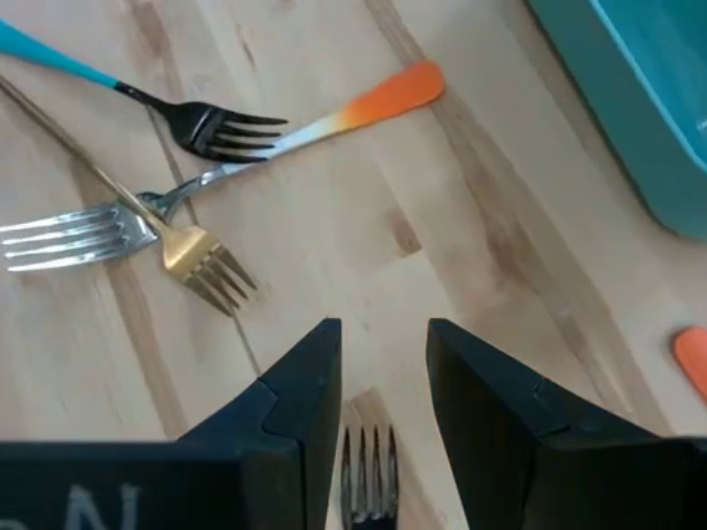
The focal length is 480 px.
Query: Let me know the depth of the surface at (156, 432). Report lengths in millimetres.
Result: 198
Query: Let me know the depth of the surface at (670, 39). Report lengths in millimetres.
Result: 228
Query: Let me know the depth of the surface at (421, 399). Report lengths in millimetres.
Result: 199
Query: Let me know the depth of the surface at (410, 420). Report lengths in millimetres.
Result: 197
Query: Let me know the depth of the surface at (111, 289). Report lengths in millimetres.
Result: 211
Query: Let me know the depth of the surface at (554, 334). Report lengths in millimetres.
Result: 203
